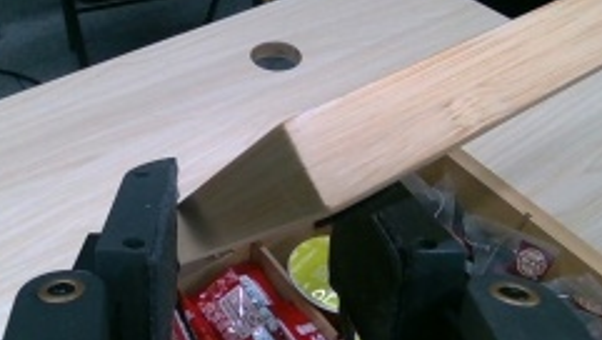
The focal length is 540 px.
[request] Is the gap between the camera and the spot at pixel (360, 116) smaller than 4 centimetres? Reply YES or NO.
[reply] NO
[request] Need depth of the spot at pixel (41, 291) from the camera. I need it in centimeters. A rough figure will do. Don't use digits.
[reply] Seven centimetres
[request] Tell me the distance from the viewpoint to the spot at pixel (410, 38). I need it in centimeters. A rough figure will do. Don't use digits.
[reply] Fifty-eight centimetres
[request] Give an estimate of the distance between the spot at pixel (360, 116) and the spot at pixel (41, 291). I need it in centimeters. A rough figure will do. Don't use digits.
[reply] Five centimetres
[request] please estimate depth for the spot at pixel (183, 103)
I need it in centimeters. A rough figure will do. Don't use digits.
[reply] Forty-seven centimetres
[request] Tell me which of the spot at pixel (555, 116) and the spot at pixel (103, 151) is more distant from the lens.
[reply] The spot at pixel (555, 116)
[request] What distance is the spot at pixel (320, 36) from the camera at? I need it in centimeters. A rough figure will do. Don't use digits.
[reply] Fifty-seven centimetres
